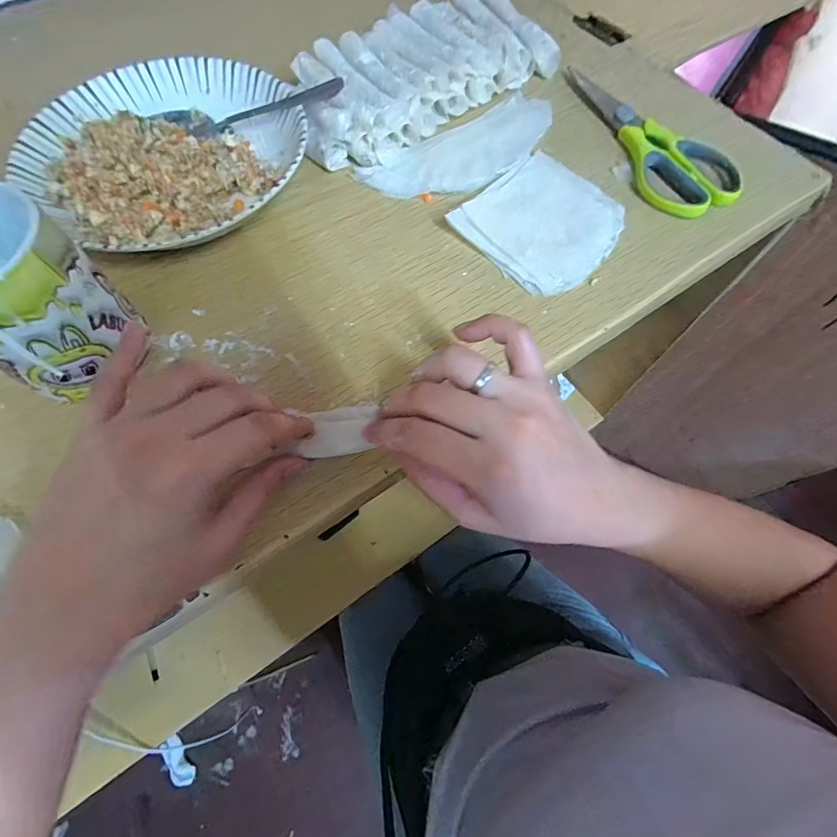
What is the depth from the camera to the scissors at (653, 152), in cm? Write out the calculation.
Opposite edges: (567, 81), (742, 181)
Physical size across the view ~ 17.2 cm
Apparent size = sqrt((742 - 567)**2 + (181 - 81)**2) = 202 px
Focal length ~ 420 px
Depth = focal length * physical size / apparent size = 420 * 17.2 / 202 = 35.8 cm
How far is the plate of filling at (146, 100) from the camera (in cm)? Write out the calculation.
Opposite edges: (7, 181), (308, 121)
Physical size across the view ~ 23.8 cm
Apparent size = sqrt((308 - 7)**2 + (181 - 121)**2) = 307 px
Depth = focal length * physical size / apparent size = 420 * 23.8 / 307 = 32.6 cm
